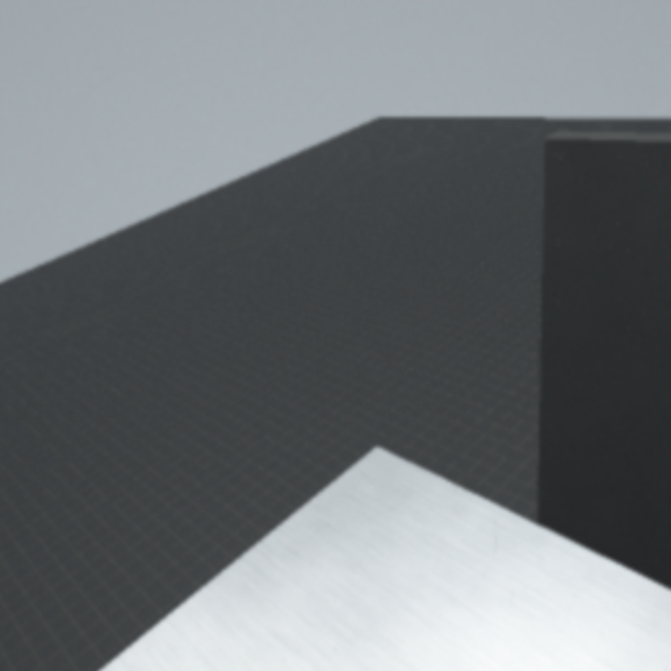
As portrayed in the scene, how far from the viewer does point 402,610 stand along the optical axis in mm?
340

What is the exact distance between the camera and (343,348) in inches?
96.52

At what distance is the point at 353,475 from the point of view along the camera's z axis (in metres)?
0.46

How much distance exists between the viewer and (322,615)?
0.35m

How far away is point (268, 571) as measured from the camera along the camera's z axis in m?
0.39

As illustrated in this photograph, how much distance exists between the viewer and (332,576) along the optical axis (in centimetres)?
37.6
